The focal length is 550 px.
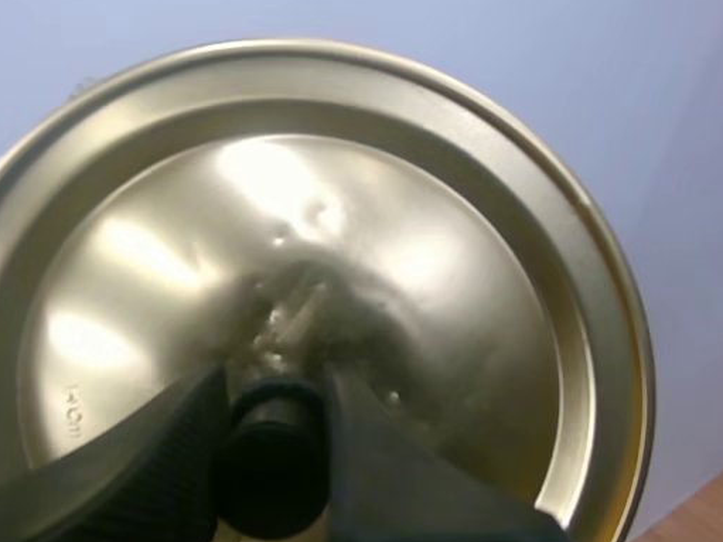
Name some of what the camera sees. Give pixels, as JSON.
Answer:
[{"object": "gold lid", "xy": [283, 293]}]

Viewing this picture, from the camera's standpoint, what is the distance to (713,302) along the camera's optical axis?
558 millimetres

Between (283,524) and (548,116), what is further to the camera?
(548,116)

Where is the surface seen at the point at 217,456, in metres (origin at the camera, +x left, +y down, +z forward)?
(0.029, 0.038, 0.111)

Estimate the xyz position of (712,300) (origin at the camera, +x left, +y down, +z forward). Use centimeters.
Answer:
(-35.0, 3.0, 55.7)

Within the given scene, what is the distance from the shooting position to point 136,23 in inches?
13.68

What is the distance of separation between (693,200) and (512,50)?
0.237 meters

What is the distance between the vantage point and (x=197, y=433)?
0.103 m

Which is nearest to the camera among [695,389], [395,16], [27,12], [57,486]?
[57,486]

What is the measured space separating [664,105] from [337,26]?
11.66 inches

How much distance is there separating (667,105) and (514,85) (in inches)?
6.00

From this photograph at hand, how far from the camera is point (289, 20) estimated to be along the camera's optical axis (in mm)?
371

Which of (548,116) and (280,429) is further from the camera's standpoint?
(548,116)

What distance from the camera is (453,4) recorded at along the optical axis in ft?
1.314

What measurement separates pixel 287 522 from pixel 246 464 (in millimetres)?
15

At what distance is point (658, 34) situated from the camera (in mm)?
458

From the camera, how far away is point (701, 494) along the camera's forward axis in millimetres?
622

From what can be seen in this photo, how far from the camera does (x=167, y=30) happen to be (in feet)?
1.161
